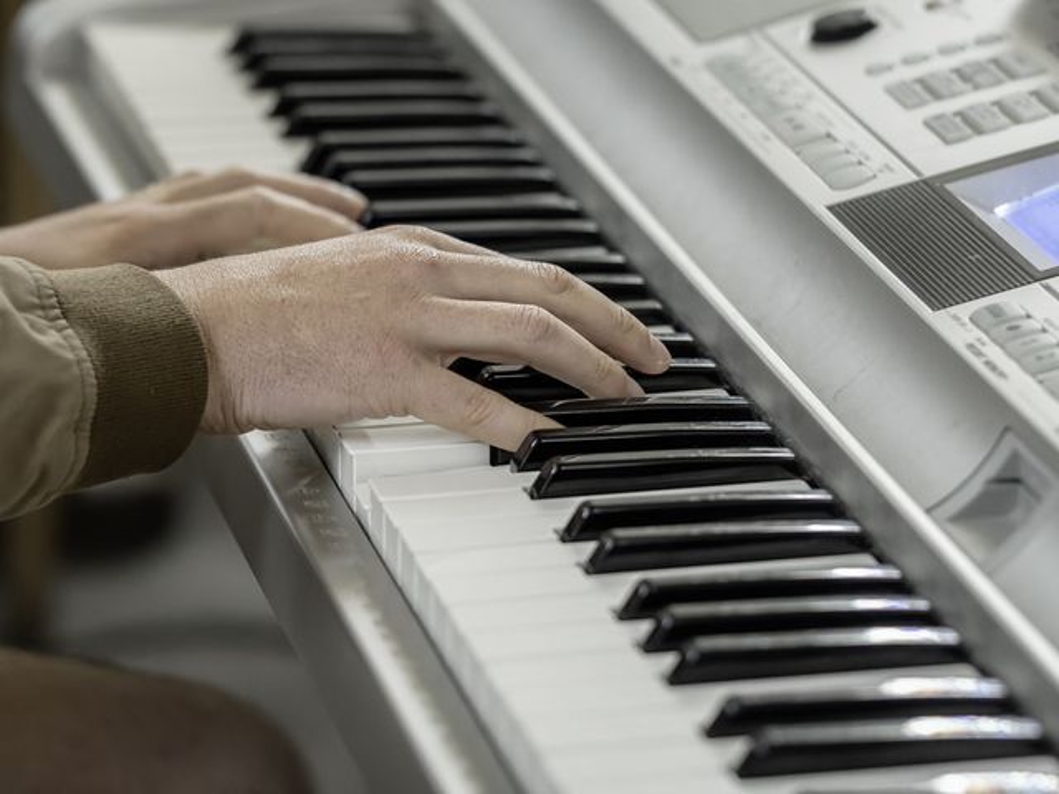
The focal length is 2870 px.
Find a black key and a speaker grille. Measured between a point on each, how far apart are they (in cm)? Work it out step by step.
Black key: pixel (862, 703), depth ≈ 86.5 cm
Speaker grille: pixel (930, 245), depth ≈ 102.4 cm
Gap in the image plane ≈ 15.3 cm
Depth gap = 102.4 - 86.5 = 15.9 cm
Distance = sqrt(gap in the image plane^2 + depth gap^2) = sqrt(15.3^2 + 15.9^2) = 22.1 cm
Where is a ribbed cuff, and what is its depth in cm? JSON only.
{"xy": [134, 368], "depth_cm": 98.4}
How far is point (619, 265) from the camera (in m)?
1.130
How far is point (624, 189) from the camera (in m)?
1.159
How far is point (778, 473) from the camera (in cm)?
99.3
